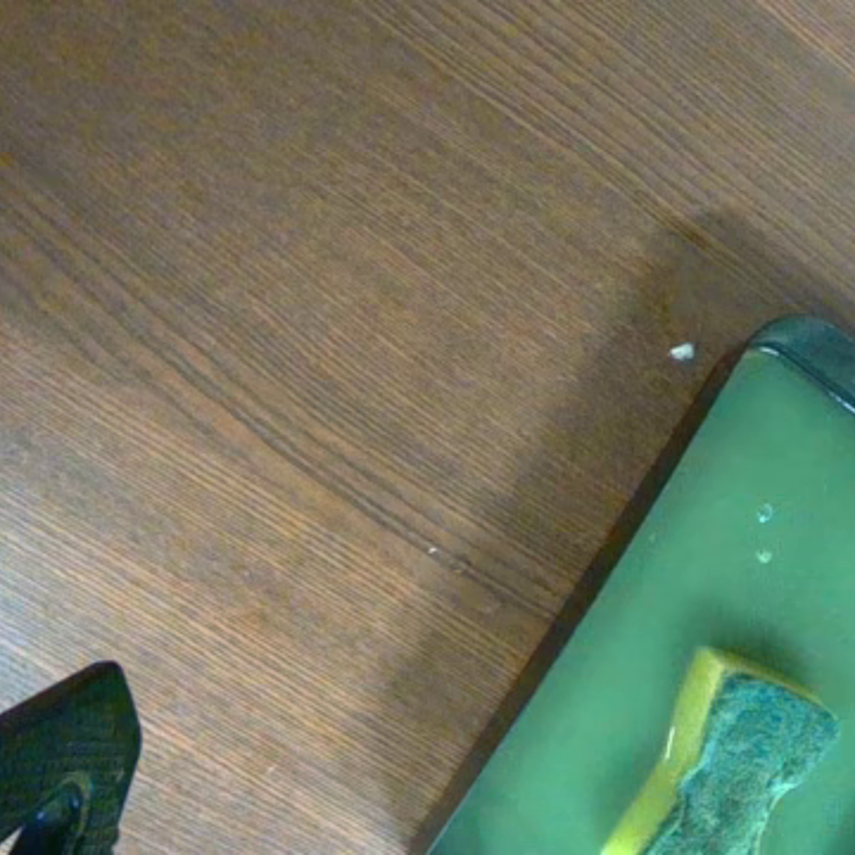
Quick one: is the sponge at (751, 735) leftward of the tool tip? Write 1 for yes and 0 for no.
0
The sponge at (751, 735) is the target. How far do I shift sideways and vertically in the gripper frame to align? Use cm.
The gripper should go 9 cm to the right and 16 cm down.
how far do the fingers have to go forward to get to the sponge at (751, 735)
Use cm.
It's 14 cm.
